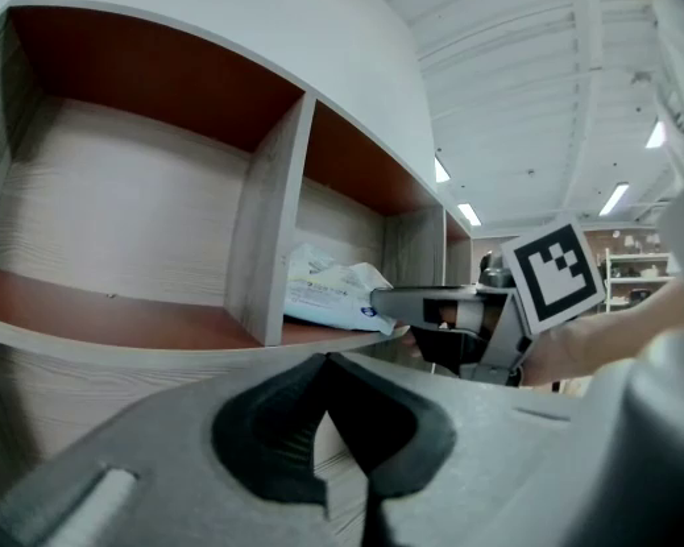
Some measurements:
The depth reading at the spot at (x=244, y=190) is 20.7 centimetres.
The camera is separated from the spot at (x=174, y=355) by 8.0 centimetres.
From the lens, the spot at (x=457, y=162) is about 238.5 centimetres away.
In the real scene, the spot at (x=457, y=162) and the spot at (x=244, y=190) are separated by 316.7 centimetres, point to point.
